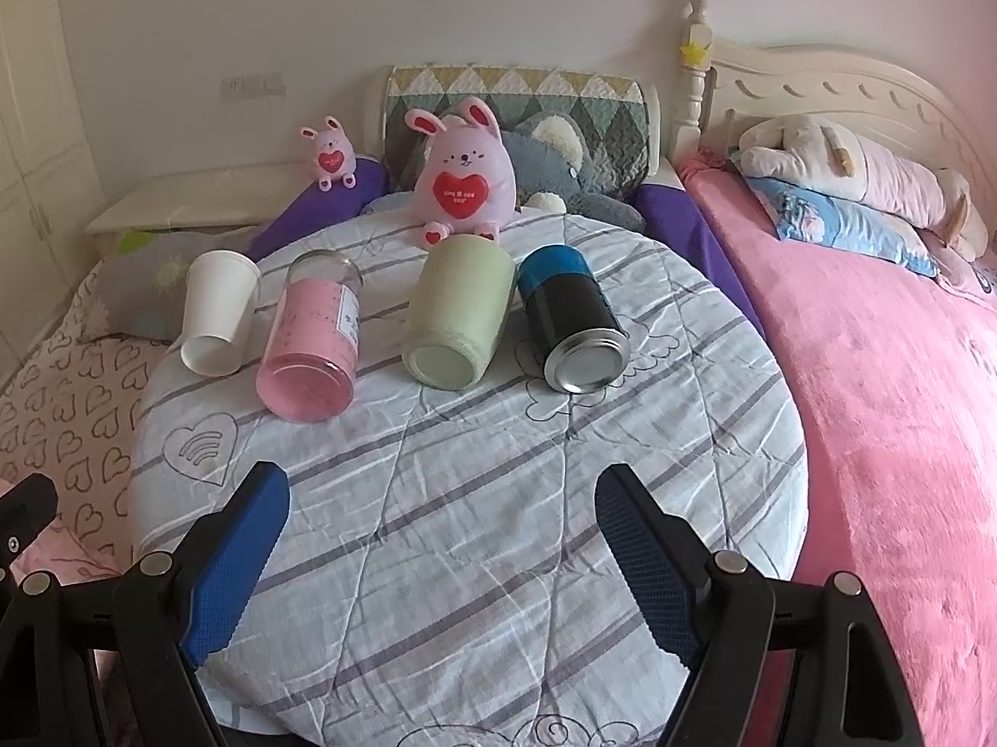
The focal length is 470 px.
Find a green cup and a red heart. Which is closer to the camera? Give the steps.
Green cup: pixel (463, 290), depth ≈ 33.2 cm
Red heart: pixel (458, 194), depth ≈ 46.9 cm
Depths: 33.2 < 46.9
Closer to the camera: green cup
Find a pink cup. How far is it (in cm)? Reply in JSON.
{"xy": [308, 364], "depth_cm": 29.1}
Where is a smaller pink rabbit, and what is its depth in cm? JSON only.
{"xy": [333, 158], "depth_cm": 96.1}
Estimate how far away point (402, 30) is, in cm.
108.0
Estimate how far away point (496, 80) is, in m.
1.031
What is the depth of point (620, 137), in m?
0.986
